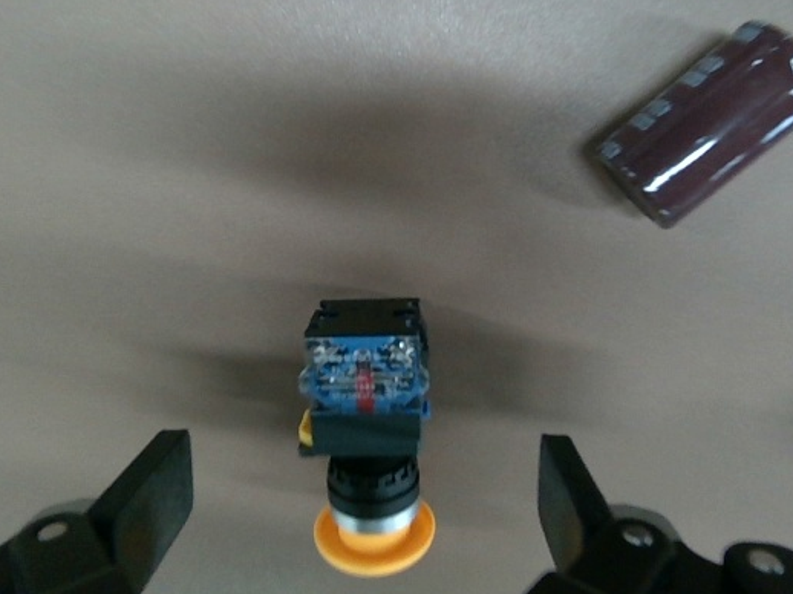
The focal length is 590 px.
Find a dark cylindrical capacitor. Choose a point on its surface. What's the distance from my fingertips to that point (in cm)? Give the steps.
Where the fingertips would meet: pixel (370, 447), depth ~ 16.4 cm
Dark cylindrical capacitor: pixel (712, 124), depth ~ 14.8 cm
Forward = object depth - fingertip depth = 14.8 - 16.4 = -1.6 cm
Right of the fingertips ~ 8.7 cm
Down from the fingertips ~ -8.7 cm
Total distance = sqrt(forward**2 + right**2 + down**2) = sqrt((-1.6)**2 + 8.7**2 + (-8.7)**2) = 12.4 cm
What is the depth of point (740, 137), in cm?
14.8
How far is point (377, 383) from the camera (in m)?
0.168
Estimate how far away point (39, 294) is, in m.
0.190
